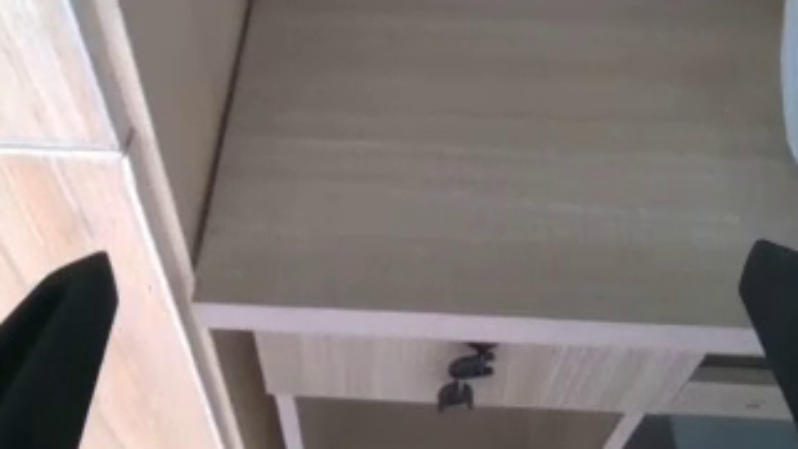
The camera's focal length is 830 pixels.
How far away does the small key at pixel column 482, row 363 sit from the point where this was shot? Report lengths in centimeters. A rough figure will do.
50 centimeters
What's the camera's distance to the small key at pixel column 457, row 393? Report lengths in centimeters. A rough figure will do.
52 centimeters
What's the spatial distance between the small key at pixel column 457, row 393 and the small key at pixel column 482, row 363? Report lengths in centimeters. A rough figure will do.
3 centimeters
